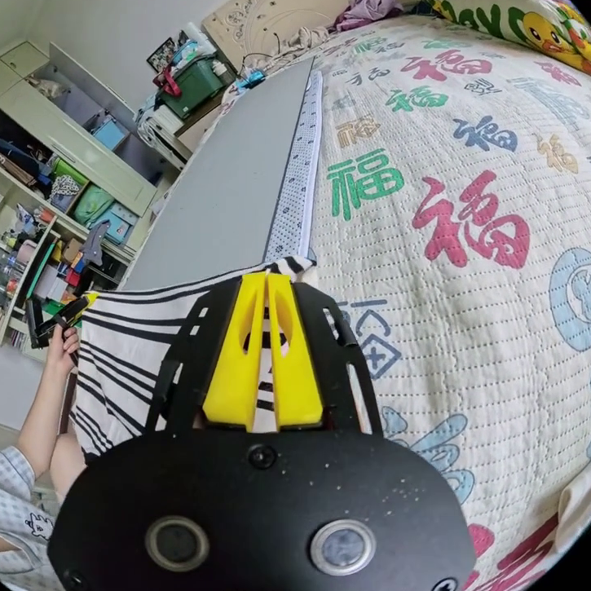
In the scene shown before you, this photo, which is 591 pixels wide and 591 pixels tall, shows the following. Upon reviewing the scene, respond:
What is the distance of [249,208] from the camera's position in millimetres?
460

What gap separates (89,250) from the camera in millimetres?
1555

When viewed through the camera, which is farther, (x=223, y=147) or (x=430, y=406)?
(x=223, y=147)

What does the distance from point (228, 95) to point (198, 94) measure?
0.593 m

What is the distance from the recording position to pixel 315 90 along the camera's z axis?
0.621 m

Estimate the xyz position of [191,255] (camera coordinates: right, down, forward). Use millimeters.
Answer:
(-240, -93, 495)

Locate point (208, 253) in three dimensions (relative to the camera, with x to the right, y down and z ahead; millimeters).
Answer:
(-184, -88, 459)

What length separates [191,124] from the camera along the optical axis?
66.05 inches

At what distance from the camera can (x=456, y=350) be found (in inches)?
7.74

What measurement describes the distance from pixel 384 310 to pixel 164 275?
0.518 meters

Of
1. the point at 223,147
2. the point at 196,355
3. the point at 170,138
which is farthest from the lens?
the point at 170,138

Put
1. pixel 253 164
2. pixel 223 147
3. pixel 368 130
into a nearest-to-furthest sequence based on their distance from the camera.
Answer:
1. pixel 368 130
2. pixel 253 164
3. pixel 223 147

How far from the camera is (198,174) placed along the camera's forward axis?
2.491 ft

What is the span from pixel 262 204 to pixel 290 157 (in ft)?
0.486

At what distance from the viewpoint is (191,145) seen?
6.135 ft

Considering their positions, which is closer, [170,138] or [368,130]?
[368,130]

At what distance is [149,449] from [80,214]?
3294 millimetres

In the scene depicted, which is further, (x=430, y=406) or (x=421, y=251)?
(x=421, y=251)

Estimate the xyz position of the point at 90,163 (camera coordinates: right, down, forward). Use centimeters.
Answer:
(-247.7, -161.8, 177.7)

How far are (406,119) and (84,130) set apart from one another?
3554 millimetres

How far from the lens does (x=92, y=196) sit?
1.938m

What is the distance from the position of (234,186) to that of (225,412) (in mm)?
594

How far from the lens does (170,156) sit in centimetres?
209.7
